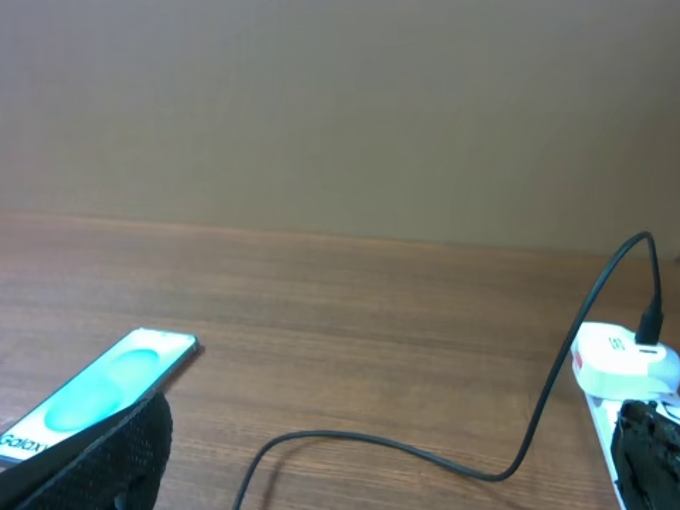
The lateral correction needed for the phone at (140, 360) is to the left.
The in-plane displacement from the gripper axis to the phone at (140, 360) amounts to 213 millimetres left and 169 millimetres down.
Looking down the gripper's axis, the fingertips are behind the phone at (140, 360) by 238 millimetres.
